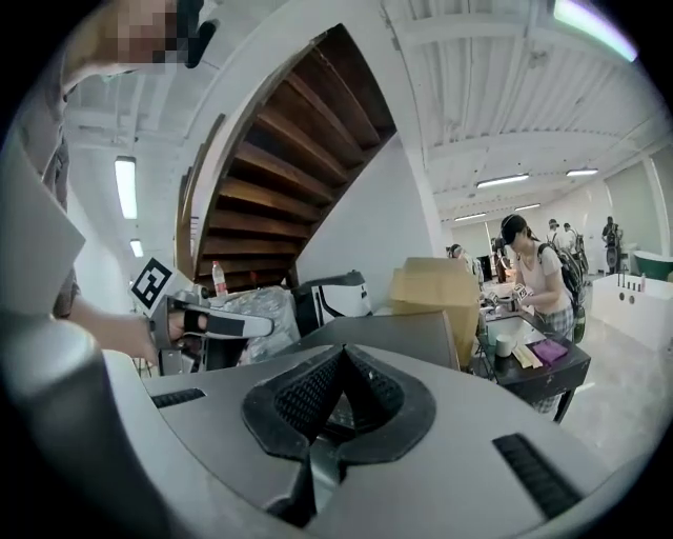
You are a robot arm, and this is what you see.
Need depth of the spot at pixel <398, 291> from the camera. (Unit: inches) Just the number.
38.8

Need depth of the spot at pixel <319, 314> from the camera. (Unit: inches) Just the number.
53.6

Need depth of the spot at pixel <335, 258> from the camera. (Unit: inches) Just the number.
72.0

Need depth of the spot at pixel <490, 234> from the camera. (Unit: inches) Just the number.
144.4

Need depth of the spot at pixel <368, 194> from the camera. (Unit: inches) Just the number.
63.3

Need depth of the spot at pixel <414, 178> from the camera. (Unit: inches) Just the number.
56.3

